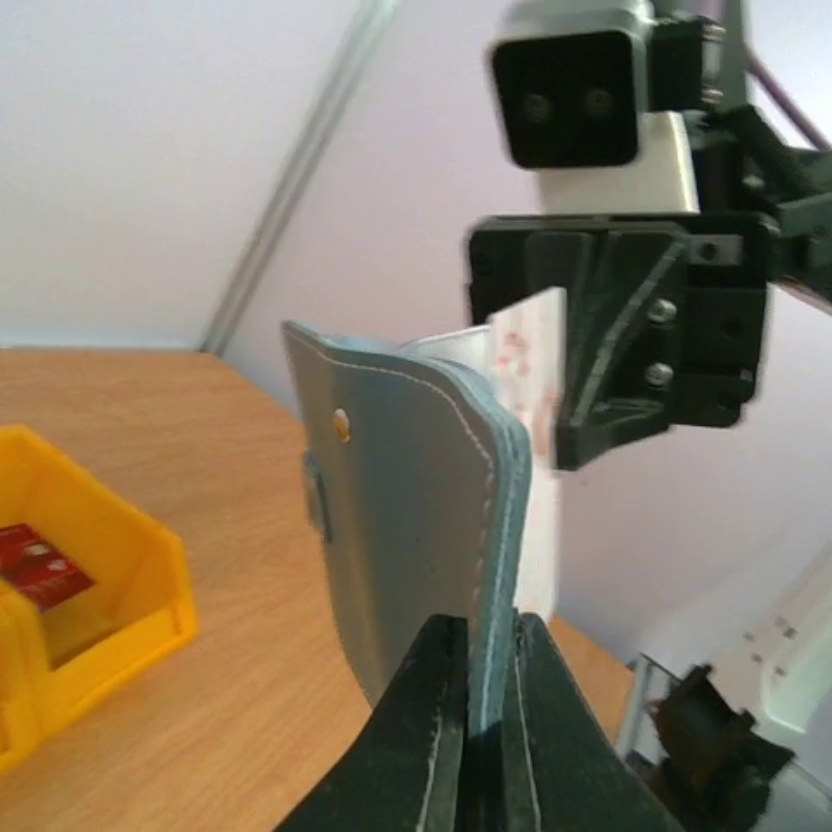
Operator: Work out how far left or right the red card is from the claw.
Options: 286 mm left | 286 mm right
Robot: 286 mm left
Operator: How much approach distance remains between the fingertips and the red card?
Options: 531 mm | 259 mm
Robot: 259 mm
